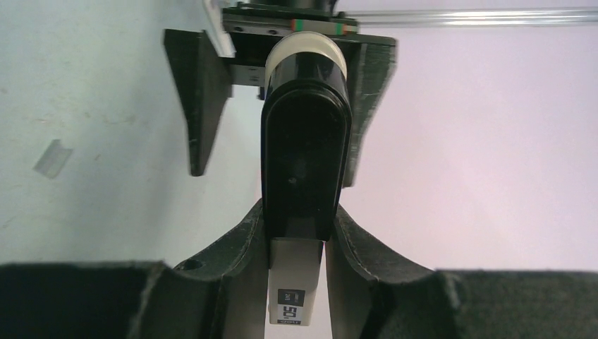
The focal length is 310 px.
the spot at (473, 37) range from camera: 79.5 cm
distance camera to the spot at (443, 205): 65.7 cm
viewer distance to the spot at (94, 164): 26.3 cm
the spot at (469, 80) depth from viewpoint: 75.1 cm
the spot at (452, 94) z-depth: 74.4 cm
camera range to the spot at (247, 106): 64.1 cm
